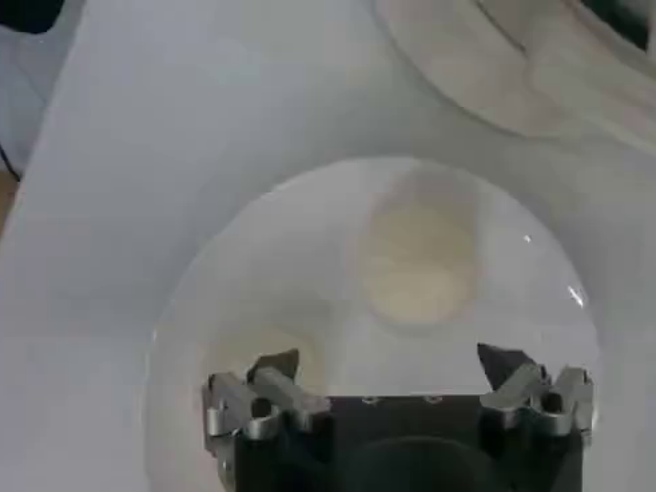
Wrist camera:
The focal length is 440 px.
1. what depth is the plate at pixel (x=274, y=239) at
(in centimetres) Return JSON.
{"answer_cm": 27.3}
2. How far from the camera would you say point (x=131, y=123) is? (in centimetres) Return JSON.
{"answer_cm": 27.7}
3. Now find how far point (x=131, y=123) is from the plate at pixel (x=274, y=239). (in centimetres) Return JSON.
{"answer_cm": 11.2}
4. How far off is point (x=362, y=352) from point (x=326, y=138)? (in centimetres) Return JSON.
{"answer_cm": 14.6}
